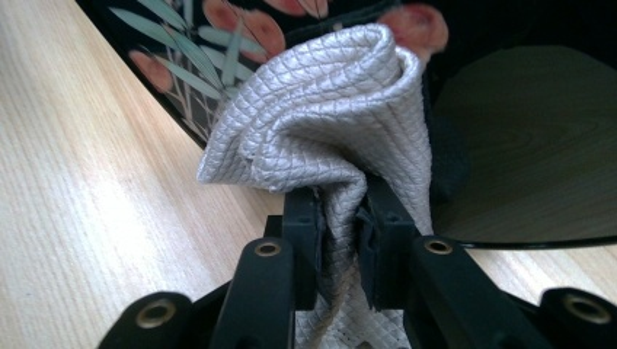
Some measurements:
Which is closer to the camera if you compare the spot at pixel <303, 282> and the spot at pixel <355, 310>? the spot at pixel <303, 282>
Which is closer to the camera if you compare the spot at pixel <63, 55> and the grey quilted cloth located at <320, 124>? the grey quilted cloth located at <320, 124>
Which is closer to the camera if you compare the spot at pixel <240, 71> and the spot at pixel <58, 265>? the spot at pixel <240, 71>
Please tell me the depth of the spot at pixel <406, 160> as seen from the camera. 9.0 cm
